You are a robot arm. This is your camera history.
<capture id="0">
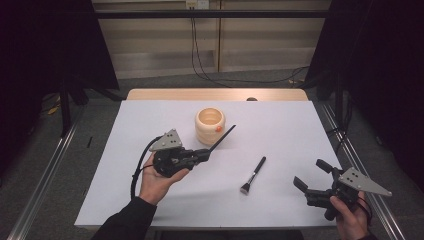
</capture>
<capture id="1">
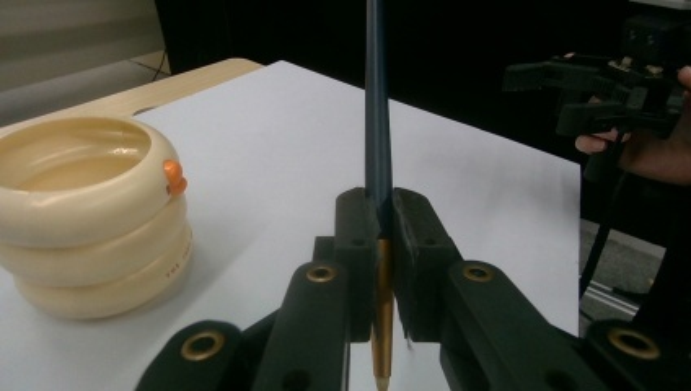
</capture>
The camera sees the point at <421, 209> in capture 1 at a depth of 82 millimetres.
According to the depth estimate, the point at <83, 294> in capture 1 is 205 millimetres from the camera.
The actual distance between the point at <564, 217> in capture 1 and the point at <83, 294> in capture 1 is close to 434 millimetres.
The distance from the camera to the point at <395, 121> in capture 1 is 500 millimetres.
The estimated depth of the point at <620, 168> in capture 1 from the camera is 335 millimetres.
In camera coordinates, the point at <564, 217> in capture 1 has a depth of 385 millimetres.
